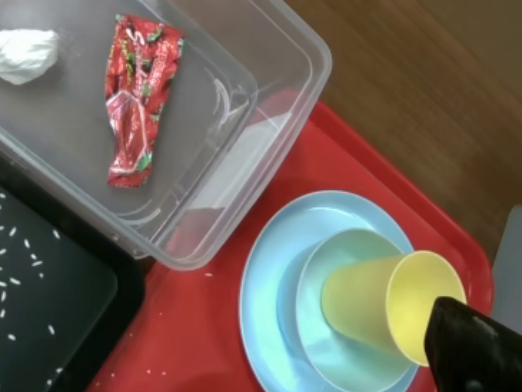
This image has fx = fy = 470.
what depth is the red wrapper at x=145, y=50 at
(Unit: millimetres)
361 millimetres
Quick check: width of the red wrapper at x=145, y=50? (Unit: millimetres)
44 millimetres
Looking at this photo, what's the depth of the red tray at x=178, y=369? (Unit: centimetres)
33 centimetres
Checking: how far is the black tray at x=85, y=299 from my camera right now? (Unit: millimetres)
319 millimetres
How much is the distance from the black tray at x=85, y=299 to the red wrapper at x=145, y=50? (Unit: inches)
7 inches
